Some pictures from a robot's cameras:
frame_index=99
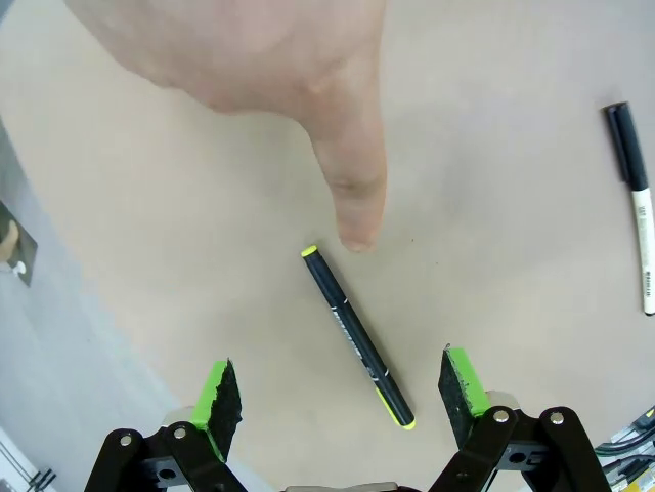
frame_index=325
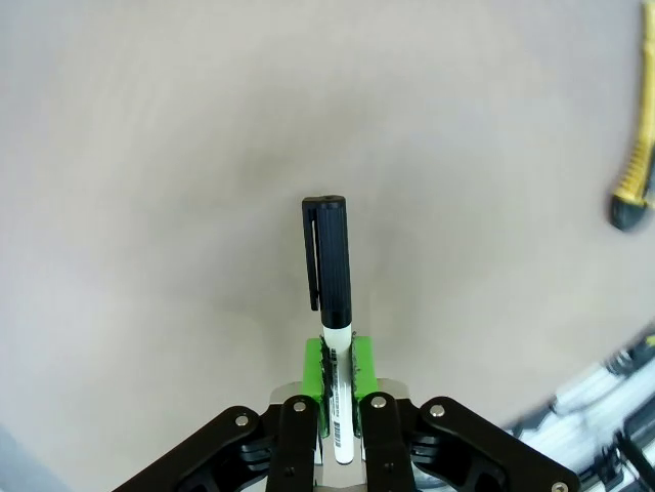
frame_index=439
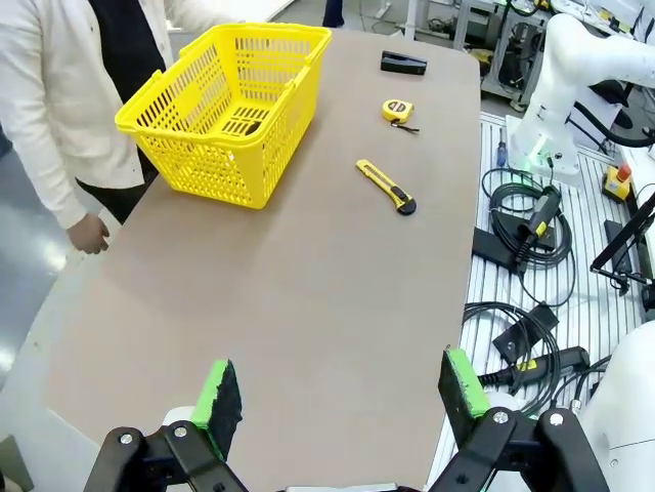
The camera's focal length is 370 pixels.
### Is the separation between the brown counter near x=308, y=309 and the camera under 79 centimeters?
yep

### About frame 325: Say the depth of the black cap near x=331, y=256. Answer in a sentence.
In camera coordinates, the black cap near x=331, y=256 has a depth of 12.7 centimeters.

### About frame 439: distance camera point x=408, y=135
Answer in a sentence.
The estimated depth of point x=408, y=135 from the camera is 71.8 centimeters.

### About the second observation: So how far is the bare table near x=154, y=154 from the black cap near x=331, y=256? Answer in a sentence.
Going straight from the bare table near x=154, y=154 to the black cap near x=331, y=256 covers 9.8 centimeters.

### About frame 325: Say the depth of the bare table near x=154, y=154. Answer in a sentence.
The bare table near x=154, y=154 sits 15.5 centimeters from the camera.

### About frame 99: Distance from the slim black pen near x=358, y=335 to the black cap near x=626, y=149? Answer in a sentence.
The direct distance between the black cap near x=626, y=149 and the slim black pen near x=358, y=335 works out to 18.7 centimeters.

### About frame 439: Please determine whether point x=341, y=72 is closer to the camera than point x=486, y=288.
nope

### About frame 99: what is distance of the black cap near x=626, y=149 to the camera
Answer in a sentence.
The depth of the black cap near x=626, y=149 is 15.0 centimeters.

